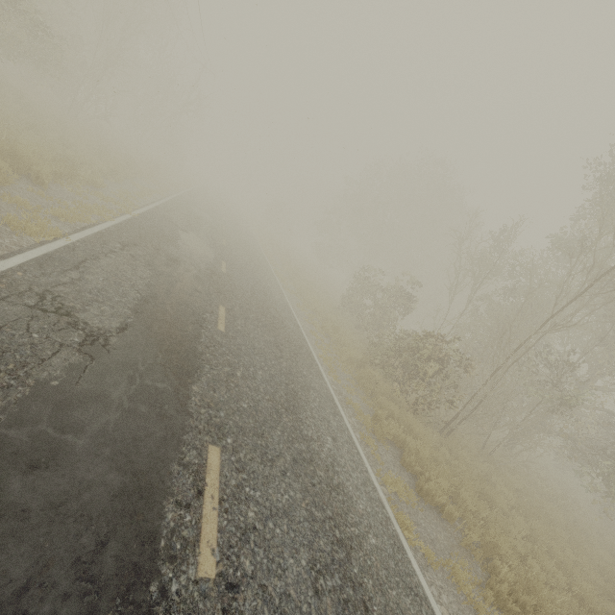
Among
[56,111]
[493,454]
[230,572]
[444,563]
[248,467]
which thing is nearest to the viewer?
[230,572]

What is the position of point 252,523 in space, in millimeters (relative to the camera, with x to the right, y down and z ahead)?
(-631, 2465, 3514)

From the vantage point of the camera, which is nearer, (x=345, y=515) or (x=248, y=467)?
(x=248, y=467)

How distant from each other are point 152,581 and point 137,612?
210 mm

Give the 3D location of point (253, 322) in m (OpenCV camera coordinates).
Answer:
(-1.61, 0.44, 9.09)

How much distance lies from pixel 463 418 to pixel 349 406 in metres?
5.82

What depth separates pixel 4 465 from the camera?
8.42ft

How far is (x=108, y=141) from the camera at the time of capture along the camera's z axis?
20.6 metres

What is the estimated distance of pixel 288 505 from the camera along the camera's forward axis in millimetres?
4074

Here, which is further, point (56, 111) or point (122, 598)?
point (56, 111)

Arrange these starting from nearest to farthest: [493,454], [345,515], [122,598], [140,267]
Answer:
[122,598]
[345,515]
[140,267]
[493,454]

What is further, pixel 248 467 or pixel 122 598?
pixel 248 467

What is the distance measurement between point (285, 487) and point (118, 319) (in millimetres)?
3821

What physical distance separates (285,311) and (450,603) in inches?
382

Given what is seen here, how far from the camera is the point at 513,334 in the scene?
461 inches

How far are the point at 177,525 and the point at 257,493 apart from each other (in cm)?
114

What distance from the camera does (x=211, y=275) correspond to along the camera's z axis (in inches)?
410

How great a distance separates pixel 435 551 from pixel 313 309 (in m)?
13.1

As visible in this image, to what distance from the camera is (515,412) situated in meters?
11.9

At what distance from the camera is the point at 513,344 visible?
1608cm

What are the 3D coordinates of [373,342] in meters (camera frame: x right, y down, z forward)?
(3.26, 1.74, 15.22)
